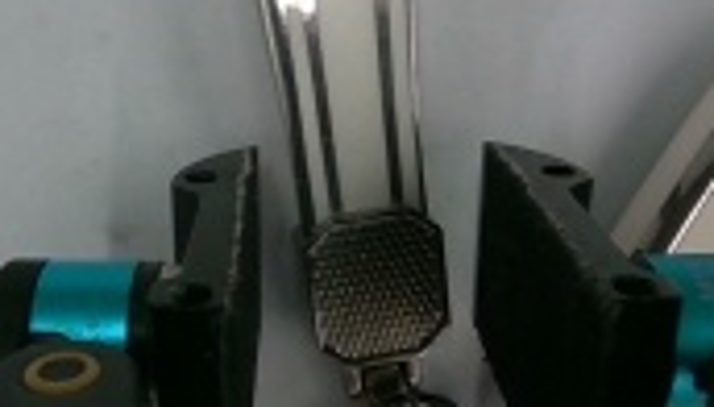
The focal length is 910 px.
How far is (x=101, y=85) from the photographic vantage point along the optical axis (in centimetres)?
10.5

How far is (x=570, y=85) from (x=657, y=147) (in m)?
0.014

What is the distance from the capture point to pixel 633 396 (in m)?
0.069

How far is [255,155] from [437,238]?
0.084ft

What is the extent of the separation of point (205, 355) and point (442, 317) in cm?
3.8

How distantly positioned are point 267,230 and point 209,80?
0.020m

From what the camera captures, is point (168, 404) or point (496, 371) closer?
point (168, 404)

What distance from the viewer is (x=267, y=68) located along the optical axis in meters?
0.109

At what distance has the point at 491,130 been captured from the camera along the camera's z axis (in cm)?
11.5

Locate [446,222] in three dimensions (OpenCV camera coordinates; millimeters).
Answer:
(11, 2, 114)

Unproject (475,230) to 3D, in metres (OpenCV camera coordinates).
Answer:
(0.014, 0.003, 0.111)

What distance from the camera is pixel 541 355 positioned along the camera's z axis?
3.22 inches

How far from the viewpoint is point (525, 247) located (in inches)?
3.39

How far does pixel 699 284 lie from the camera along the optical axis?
76 millimetres

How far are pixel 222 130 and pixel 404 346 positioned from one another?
1.34 inches

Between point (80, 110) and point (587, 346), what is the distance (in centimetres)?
6.5

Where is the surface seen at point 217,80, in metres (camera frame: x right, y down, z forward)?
(-0.017, -0.015, 0.108)

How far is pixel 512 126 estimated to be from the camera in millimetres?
116

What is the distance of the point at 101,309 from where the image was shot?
6.9cm
